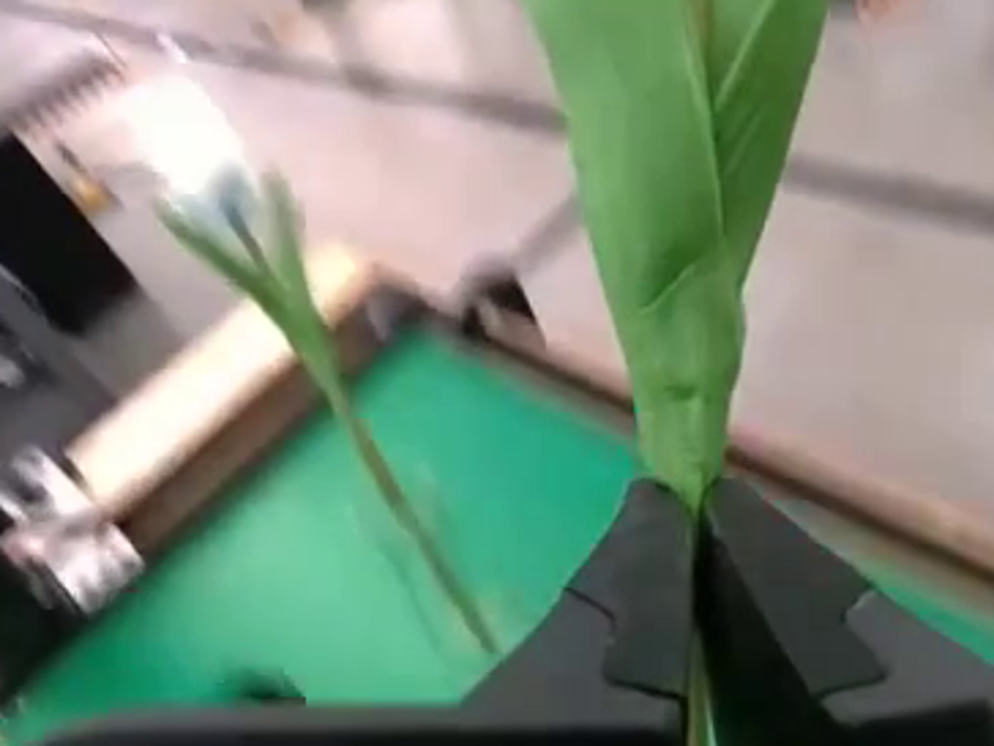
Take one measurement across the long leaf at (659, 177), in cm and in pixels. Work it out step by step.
Actual size ≈ 1.6 cm
Edge pixels: (578, 201), (715, 162)
Apparent size = √((715 - 578)² + (201 - 162)²) = 142 px
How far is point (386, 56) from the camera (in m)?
3.337
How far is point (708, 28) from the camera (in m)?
0.100
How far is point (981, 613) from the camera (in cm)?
46.8
